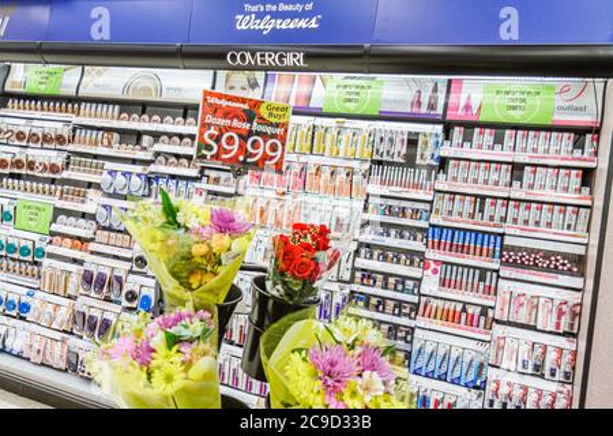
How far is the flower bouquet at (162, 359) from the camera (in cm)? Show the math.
Edge pixels: (88, 361), (218, 361)
Real size ~ 26.0 cm
Size in pixels = 218 - 88 = 130 px
Focal length ~ 490 px
Depth = focal length * real size / size in pixels = 490 * 26.0 / 130 = 98.0 cm
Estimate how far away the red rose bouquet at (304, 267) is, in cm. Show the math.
Edge pixels: (301, 222), (301, 302)
Real size ~ 24.6 cm
Size in pixels = 302 - 222 = 80 px
Depth = focal length * real size / size in pixels = 490 * 24.6 / 80 = 150.7 cm
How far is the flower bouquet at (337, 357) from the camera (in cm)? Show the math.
Edge pixels: (264, 370), (407, 370)
Real size ~ 27.9 cm
Size in pixels = 407 - 264 = 143 px
Depth = focal length * real size / size in pixels = 490 * 27.9 / 143 = 95.6 cm
